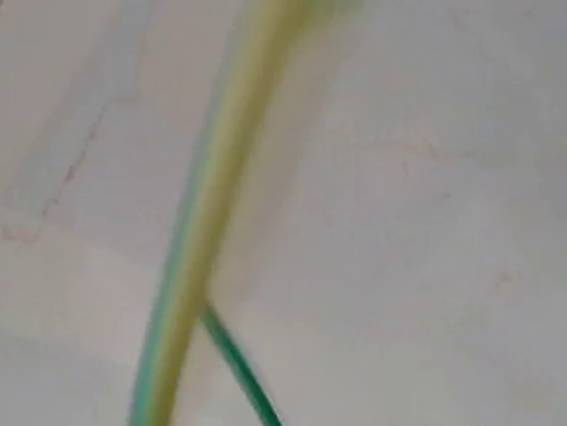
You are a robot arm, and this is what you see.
estimated 3D distance, point (459, 4) to point (144, 86): 16.2 cm.
distance between point (457, 169) and point (66, 163): 22.1 cm.
point-to-point distance point (351, 314)–point (523, 66): 9.1 cm.
closest to lens, point (78, 330) or point (66, 163): Point (78, 330).
distance camera to point (459, 4): 27.0 cm.
